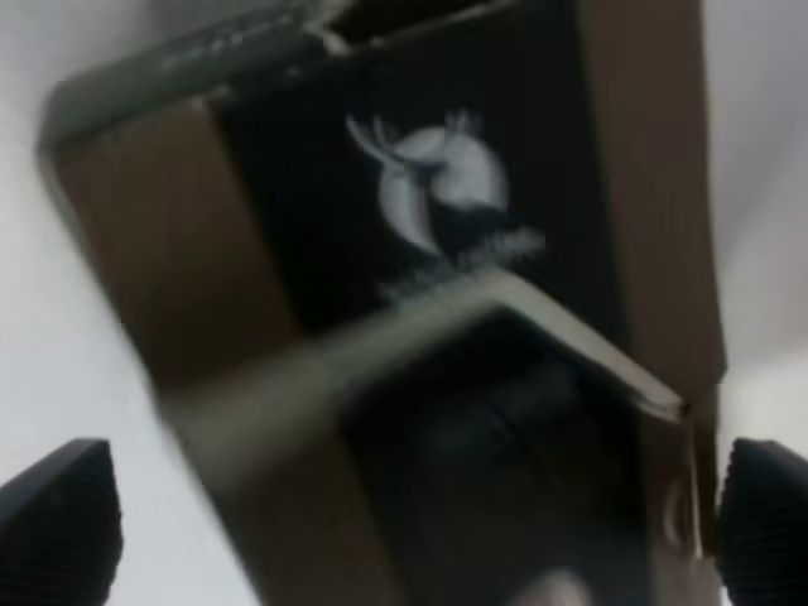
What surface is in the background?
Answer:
The background is a plain whitish surface.
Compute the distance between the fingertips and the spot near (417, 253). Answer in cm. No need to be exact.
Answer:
About 4 centimetres.
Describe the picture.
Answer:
A blurry close-up shows a brown and black cardboard package with a pale round logo, on a whitish surface between two dark gripper fingers.
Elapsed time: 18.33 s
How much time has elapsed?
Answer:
The elapsed time is 18.33 s.
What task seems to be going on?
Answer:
The gripper seems to be reaching for or handling a brown and black cardboard package.
